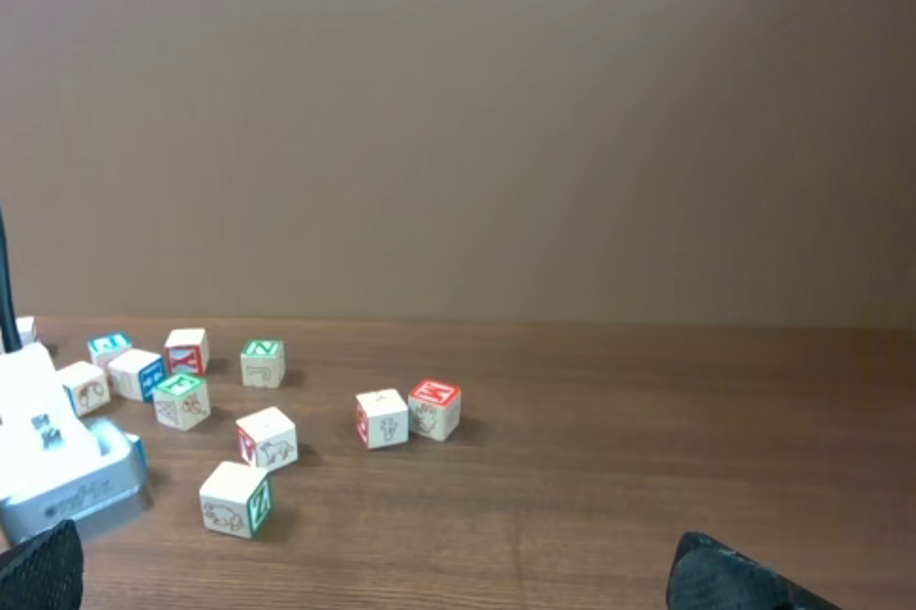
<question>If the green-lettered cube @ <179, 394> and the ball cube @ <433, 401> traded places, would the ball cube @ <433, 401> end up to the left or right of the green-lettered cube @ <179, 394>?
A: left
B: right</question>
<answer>A</answer>
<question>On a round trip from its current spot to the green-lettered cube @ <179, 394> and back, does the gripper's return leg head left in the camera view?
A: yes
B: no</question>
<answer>B</answer>
